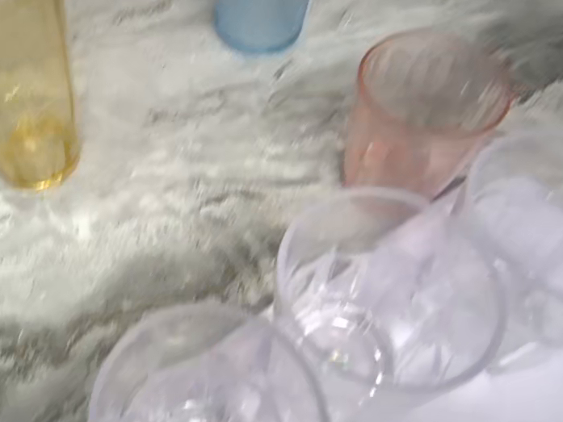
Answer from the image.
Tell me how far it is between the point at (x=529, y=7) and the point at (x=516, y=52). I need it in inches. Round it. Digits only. 2
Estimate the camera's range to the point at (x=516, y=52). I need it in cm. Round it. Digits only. 46
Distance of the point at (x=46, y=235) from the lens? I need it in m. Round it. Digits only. 0.32
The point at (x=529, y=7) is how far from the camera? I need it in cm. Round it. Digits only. 49
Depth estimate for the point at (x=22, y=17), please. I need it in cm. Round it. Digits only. 23
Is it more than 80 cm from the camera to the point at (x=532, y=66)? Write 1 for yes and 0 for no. 0
